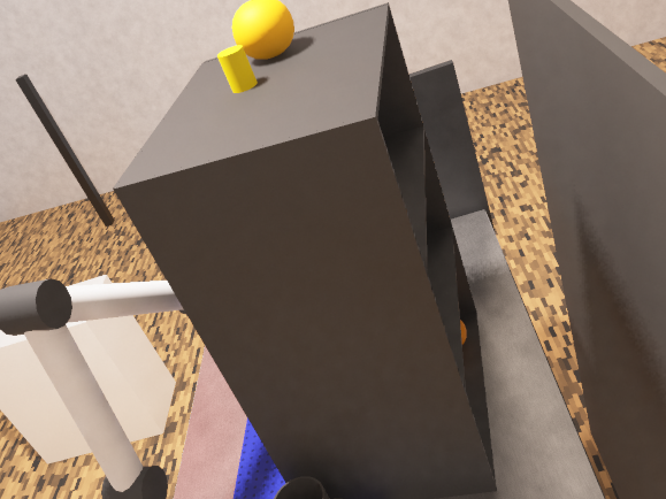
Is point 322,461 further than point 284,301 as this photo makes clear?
Yes

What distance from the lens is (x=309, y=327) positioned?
0.804m

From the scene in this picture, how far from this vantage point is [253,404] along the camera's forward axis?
2.923 ft

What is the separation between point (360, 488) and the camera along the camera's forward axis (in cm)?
97.1

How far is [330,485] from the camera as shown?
3.197 feet

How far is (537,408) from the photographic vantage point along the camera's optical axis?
1.036 metres

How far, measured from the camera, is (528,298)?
249.1 cm

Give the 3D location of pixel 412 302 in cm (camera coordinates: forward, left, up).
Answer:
(76.8, -8.9, -6.0)

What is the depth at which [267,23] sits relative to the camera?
87.5cm

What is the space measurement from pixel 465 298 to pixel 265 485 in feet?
1.556

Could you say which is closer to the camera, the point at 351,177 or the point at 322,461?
the point at 351,177

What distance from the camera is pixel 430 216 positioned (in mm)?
1142

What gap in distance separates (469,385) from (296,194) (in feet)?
1.828

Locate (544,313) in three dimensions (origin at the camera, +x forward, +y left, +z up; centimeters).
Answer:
(240.1, -74.4, -22.4)

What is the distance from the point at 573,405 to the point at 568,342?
0.272 metres

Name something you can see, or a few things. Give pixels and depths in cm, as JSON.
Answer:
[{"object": "cylinder", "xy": [237, 69], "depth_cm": 83.1}]

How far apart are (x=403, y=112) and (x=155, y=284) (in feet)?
1.461
